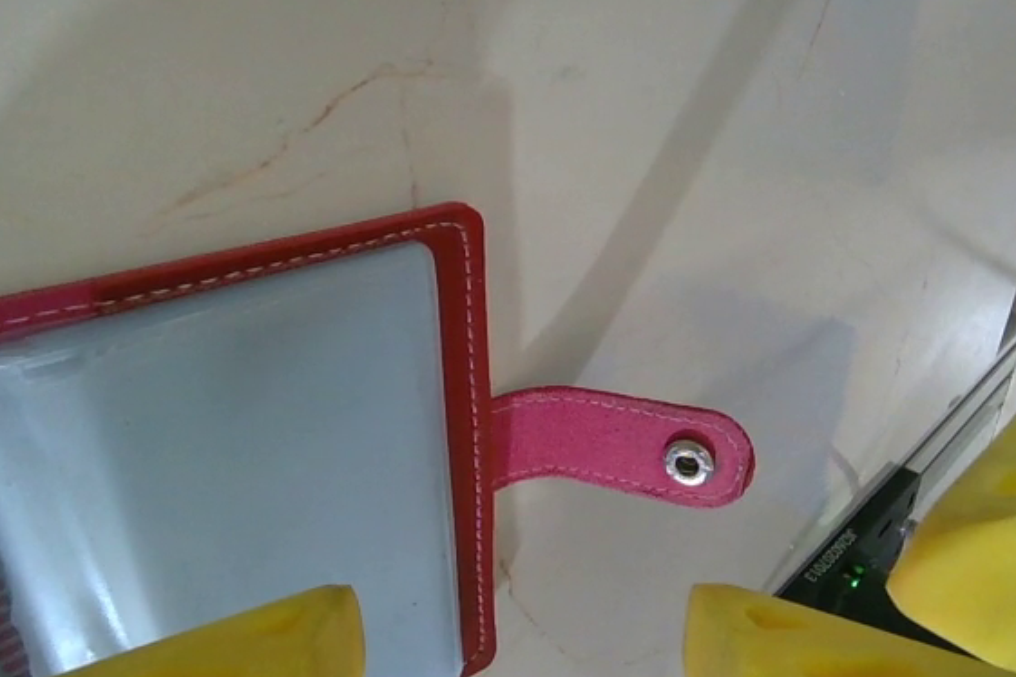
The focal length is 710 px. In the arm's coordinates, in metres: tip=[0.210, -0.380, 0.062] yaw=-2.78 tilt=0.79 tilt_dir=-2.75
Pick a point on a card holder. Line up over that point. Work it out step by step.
Card holder: pixel (198, 438)
Where the gripper would land: (377, 512)
Offset right in the picture ~ -0.024 m
Offset up in the picture ~ 0.024 m
Picture right, in the arm's axes = (cos(yaw), sin(yaw)) = (cos(-2.78), sin(-2.78)) = (-0.935, -0.354)
Picture up, in the arm's axes = (-sin(yaw), cos(yaw)) = (0.354, -0.935)
Move = offset right * picture right + offset up * picture up = -0.024 * (-0.935, -0.354) + 0.024 * (0.354, -0.935) = (0.031, -0.014) m
Target = tip + move = (0.210, -0.380) + (0.031, -0.014) = (0.241, -0.394) m
Distance to move = sqrt(0.031**2 + (-0.014)**2) = 0.034 m
Lined up to begin with (within 0.02 m)? 0.034 >= 0.02, so no
